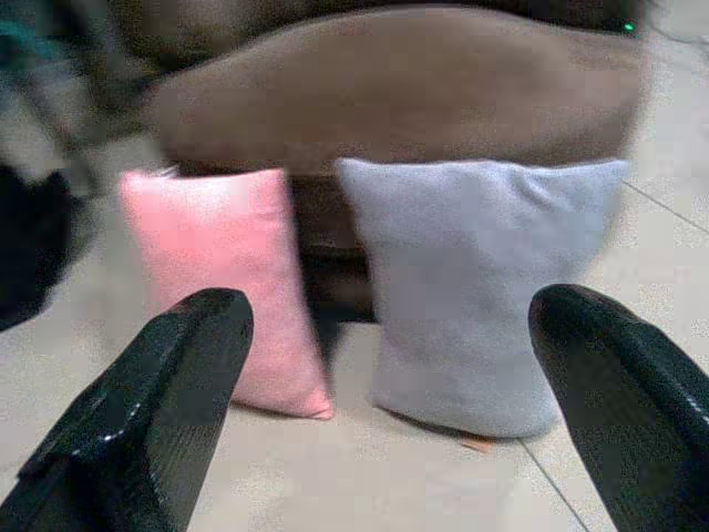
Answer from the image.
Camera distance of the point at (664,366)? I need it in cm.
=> 6.7 cm, roughly.
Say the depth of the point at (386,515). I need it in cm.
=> Somewhere near 60.4 cm.
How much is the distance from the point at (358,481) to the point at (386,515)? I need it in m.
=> 0.060 m
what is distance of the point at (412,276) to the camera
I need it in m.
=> About 0.488 m from the camera.
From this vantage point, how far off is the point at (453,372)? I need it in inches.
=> About 21.3 in from the camera.
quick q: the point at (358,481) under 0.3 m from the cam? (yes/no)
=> no
